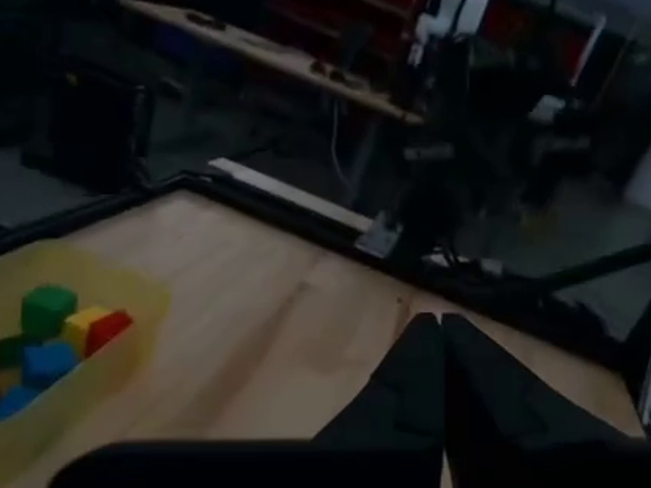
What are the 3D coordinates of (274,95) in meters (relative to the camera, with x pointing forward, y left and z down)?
(4.182, 0.397, -1.196)

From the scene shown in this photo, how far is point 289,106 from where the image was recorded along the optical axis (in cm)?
416.6

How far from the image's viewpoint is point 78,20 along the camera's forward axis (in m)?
3.368

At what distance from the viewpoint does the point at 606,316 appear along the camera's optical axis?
2.547 feet

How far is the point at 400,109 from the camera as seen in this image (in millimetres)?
2684

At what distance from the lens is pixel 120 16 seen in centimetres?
354.8

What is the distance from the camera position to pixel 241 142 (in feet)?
12.171

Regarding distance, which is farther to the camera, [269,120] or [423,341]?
[269,120]

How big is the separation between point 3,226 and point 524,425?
2.355 metres

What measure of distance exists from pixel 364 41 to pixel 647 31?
99.65 inches

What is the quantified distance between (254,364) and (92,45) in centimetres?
361.4

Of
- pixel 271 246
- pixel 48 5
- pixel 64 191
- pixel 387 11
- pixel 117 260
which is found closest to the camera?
pixel 117 260

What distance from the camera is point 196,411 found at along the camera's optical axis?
43.0cm

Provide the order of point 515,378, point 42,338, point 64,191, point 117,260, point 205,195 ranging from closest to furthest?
1. point 515,378
2. point 42,338
3. point 117,260
4. point 205,195
5. point 64,191

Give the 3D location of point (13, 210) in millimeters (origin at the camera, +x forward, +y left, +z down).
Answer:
(2174, 1220, -130)

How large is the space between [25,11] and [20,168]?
1187 mm

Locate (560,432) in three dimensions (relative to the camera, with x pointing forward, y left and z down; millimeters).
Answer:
(56, -28, 23)

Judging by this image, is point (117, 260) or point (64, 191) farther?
point (64, 191)

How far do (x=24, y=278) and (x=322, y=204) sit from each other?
0.511 meters

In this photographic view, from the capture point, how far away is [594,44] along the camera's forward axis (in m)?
4.102

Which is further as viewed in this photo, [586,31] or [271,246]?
[586,31]

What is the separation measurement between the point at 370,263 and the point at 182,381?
36.6 cm

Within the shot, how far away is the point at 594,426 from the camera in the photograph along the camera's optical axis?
0.187ft
